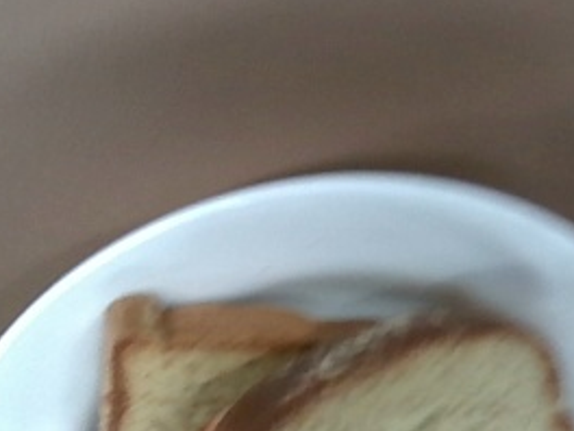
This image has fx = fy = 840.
1. Which is farther from the spot the photo was taken from, the surface at (x=327, y=414) or the surface at (x=362, y=166)? Reply in plain English.
Of the surface at (x=327, y=414) and the surface at (x=362, y=166), the camera is farther from the surface at (x=362, y=166).
2. What's the z-distance of the plate at (x=44, y=408) from the camera? Reply in plain English.
From the viewpoint of this photo, the plate at (x=44, y=408) is 0.226 meters away.
3. how far apart the surface at (x=531, y=244) and the surface at (x=303, y=20)
Reply in plain English.
The direct distance between the surface at (x=531, y=244) and the surface at (x=303, y=20) works out to 0.084 meters.
4. I'd like the distance from the camera to the surface at (x=531, y=244). Reply in plain English.
The photo places the surface at (x=531, y=244) at a depth of 0.217 meters.
